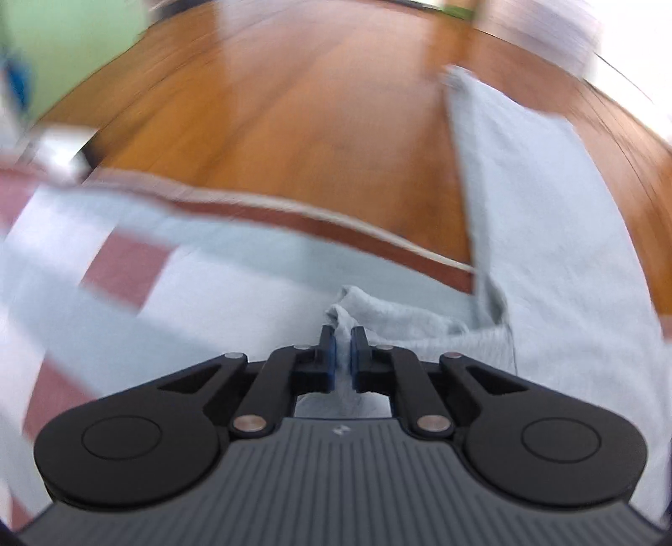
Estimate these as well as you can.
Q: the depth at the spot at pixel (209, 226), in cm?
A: approximately 20.5 centimetres
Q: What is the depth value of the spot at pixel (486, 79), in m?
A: approximately 0.464 metres
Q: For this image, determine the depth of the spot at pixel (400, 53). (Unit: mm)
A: approximately 452 millimetres
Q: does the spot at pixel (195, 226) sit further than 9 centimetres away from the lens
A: yes
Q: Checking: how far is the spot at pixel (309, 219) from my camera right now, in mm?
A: approximately 221 millimetres
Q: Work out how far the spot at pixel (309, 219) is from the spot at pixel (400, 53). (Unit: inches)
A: approximately 17.0 inches
